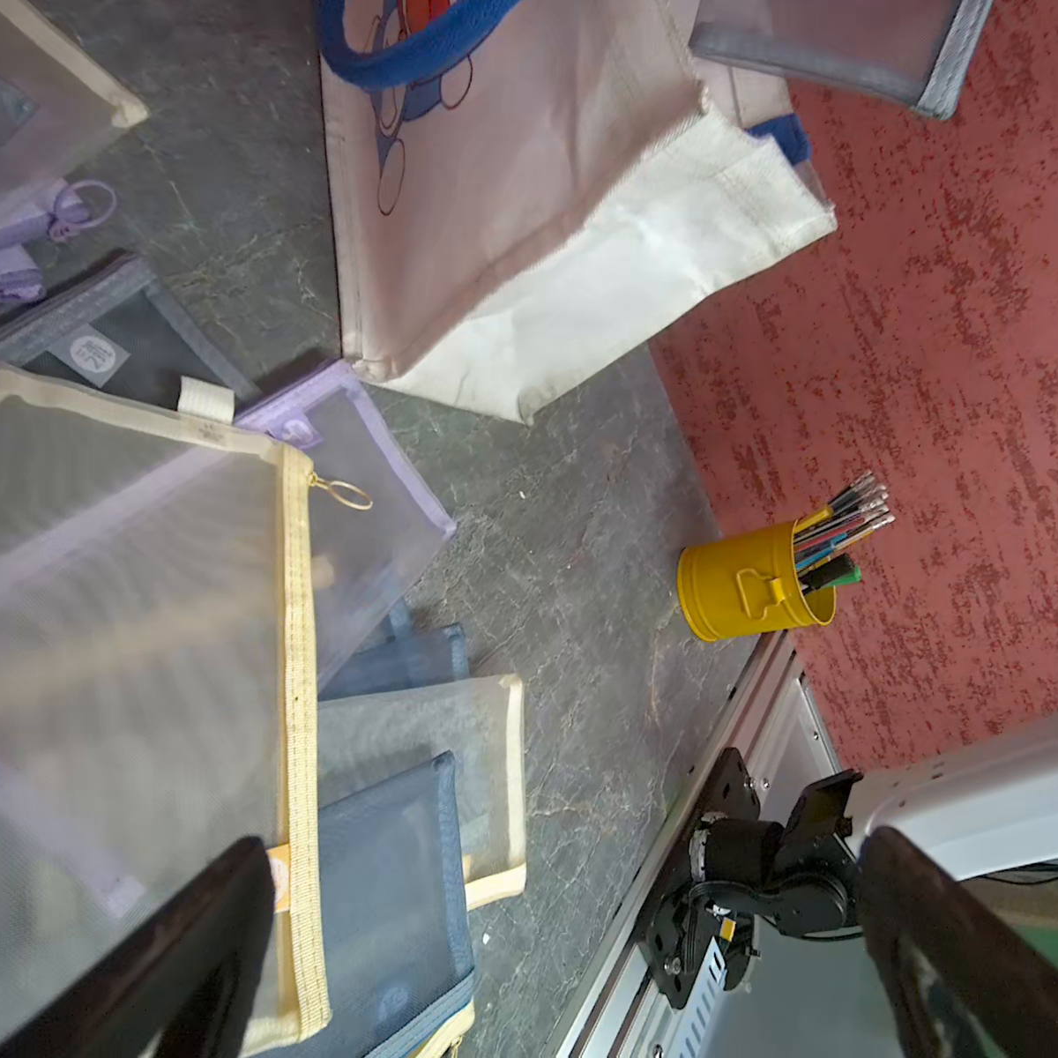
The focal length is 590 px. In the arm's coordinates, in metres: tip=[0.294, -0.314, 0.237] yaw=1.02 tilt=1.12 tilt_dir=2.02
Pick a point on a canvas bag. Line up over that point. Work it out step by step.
Canvas bag: at (559, 189)
Where the gripper would land: (179, 819)
Offset right in the image ~ 0.057 m
Offset up in the image ~ 0.234 m
Image right, in the arm's axes = (cos(yaw), sin(yaw)) = (cos(1.02), sin(1.02)) = (0.523, 0.852)
Image up, in the arm's axes = (-sin(yaw), cos(yaw)) = (-0.852, 0.523)
Move = offset right * image right + offset up * image up = 0.057 * (0.523, 0.852) + 0.234 * (-0.852, 0.523) = (-0.170, 0.171) m
Goal = tip + move = (0.294, -0.314) + (-0.170, 0.171) = (0.124, -0.143) m
Length of the move = sqrt((-0.170)**2 + 0.171**2) = 0.241 m
Lined up already (within 0.02 m)? 0.241 >= 0.02, so no
